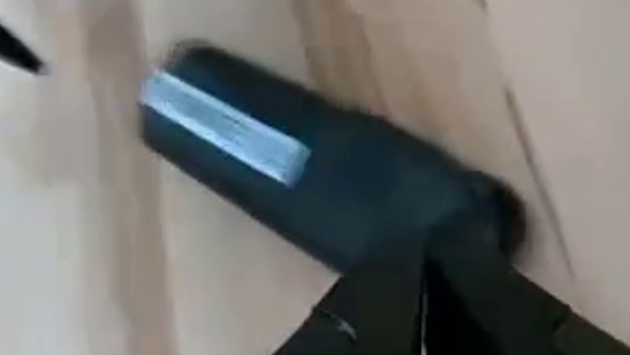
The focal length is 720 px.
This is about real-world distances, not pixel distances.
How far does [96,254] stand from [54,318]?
0.096ft

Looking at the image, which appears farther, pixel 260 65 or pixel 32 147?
pixel 32 147

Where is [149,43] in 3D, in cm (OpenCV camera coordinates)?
(-6.5, -5.3, 28.5)

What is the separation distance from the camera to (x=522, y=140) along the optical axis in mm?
186

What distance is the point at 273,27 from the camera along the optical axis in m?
0.25

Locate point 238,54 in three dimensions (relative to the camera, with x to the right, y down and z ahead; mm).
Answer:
(-27, -44, 254)

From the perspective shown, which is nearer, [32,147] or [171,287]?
[171,287]

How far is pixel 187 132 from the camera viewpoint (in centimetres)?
22.6

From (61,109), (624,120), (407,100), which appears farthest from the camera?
(61,109)

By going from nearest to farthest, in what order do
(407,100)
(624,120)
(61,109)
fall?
(624,120) → (407,100) → (61,109)

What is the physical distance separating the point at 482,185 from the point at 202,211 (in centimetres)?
10.3

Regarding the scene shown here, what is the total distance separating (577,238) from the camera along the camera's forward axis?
172 mm

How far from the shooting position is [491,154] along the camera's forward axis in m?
0.19

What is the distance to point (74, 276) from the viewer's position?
27.4cm

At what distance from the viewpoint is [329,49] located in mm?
231

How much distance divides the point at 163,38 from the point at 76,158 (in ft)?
0.20

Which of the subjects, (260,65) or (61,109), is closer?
(260,65)

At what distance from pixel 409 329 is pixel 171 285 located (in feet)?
0.61

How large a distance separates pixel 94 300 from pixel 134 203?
3.7cm

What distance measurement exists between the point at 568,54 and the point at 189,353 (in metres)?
0.15

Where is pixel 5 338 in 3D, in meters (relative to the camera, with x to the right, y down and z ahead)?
(-0.119, 0.061, 0.287)

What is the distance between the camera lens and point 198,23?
271mm

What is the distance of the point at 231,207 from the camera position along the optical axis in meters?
0.24
